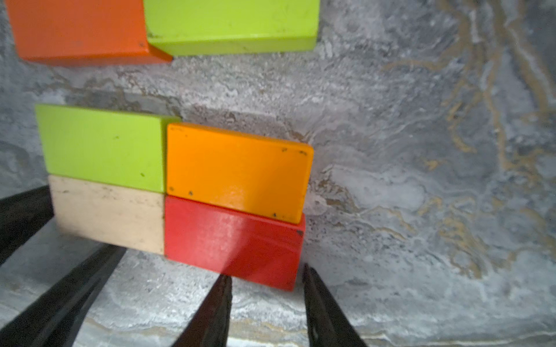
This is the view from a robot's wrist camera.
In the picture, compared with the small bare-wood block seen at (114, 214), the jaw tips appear lower.
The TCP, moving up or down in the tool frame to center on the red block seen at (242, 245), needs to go 0.026 meters up.
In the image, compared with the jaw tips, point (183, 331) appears lower.
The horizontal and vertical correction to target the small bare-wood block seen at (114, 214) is 0.071 meters left and 0.031 meters up.
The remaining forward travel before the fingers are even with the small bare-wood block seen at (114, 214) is 0.007 meters.
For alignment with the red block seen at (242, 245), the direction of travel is left.
